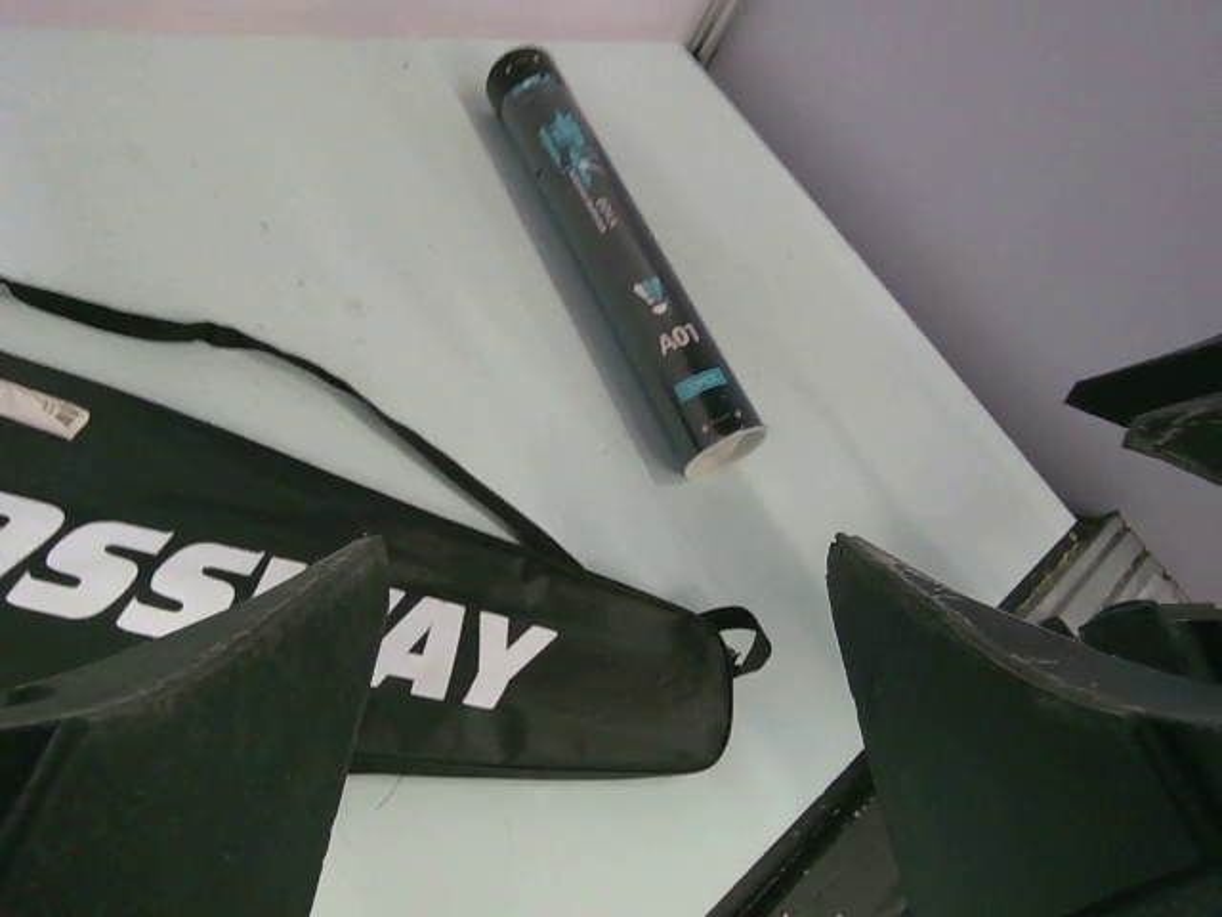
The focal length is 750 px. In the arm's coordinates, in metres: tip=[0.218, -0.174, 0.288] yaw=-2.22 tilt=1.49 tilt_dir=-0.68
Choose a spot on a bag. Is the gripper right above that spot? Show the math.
Bag: at (524, 663)
Where the gripper would land: (385, 801)
Offset right in the picture ≈ 0.058 m
Offset up in the picture ≈ 0.069 m
Picture right, in the arm's axes = (cos(yaw), sin(yaw)) = (cos(-2.22), sin(-2.22)) = (-0.605, -0.797)
Picture up, in the arm's axes = (-sin(yaw), cos(yaw)) = (0.797, -0.605)
Move = offset right * picture right + offset up * picture up = 0.058 * (-0.605, -0.797) + 0.069 * (0.797, -0.605) = (0.020, -0.088) m
Target = tip + move = (0.218, -0.174) + (0.020, -0.088) = (0.238, -0.262) m
Length of the move = sqrt(0.020^2 + (-0.088)^2) = 0.090 m
Lined up (within 0.02 m)? 0.090 >= 0.02, so no
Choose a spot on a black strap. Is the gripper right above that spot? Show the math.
Black strap: at (100, 316)
Where the gripper would land: (385, 801)
Offset right in the picture ≈ -0.201 m
Offset up in the picture ≈ 0.234 m
Picture right, in the arm's axes = (cos(yaw), sin(yaw)) = (cos(-2.22), sin(-2.22)) = (-0.605, -0.797)
Picture up, in the arm's axes = (-sin(yaw), cos(yaw)) = (0.797, -0.605)
Move = offset right * picture right + offset up * picture up = -0.201 * (-0.605, -0.797) + 0.234 * (0.797, -0.605) = (0.308, 0.019) m
Target = tip + move = (0.218, -0.174) + (0.308, 0.019) = (0.526, -0.155) m
Length of the move = sqrt(0.308^2 + 0.019^2) = 0.309 m
Lined up (within 0.02 m)? 0.309 >= 0.02, so no
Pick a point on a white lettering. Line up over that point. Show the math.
White lettering: at (104, 574)
Where the gripper would land: (385, 801)
Offset right in the picture ≈ -0.145 m
Offset up in the picture ≈ 0.082 m
Picture right, in the arm's axes = (cos(yaw), sin(yaw)) = (cos(-2.22), sin(-2.22)) = (-0.605, -0.797)
Picture up, in the arm's axes = (-sin(yaw), cos(yaw)) = (0.797, -0.605)
Move = offset right * picture right + offset up * picture up = -0.145 * (-0.605, -0.797) + 0.082 * (0.797, -0.605) = (0.153, 0.066) m
Target = tip + move = (0.218, -0.174) + (0.153, 0.066) = (0.371, -0.108) m
Length of the move = sqrt(0.153^2 + 0.066^2) = 0.167 m
Already lined up (within 0.02 m)? 0.167 >= 0.02, so no
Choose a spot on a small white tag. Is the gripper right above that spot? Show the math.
Small white tag: at (62, 419)
Where the gripper would land: (385, 801)
Offset right in the picture ≈ -0.187 m
Offset up in the picture ≈ 0.154 m
Picture right, in the arm's axes = (cos(yaw), sin(yaw)) = (cos(-2.22), sin(-2.22)) = (-0.605, -0.797)
Picture up, in the arm's axes = (-sin(yaw), cos(yaw)) = (0.797, -0.605)
Move = offset right * picture right + offset up * picture up = -0.187 * (-0.605, -0.797) + 0.154 * (0.797, -0.605) = (0.236, 0.056) m
Target = tip + move = (0.218, -0.174) + (0.236, 0.056) = (0.454, -0.118) m
Length of the move = sqrt(0.236^2 + 0.056^2) = 0.243 m
Lined up (within 0.02 m)? 0.243 >= 0.02, so no
